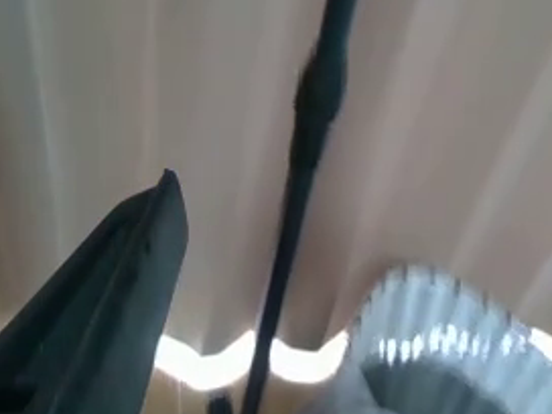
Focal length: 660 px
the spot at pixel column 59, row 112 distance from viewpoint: 30 inches.
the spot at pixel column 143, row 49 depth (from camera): 28 inches.
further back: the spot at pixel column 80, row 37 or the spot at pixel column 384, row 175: The spot at pixel column 384, row 175.
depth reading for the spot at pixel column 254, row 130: 32 inches.
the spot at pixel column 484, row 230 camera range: 40 inches.
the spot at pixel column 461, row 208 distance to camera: 39 inches.
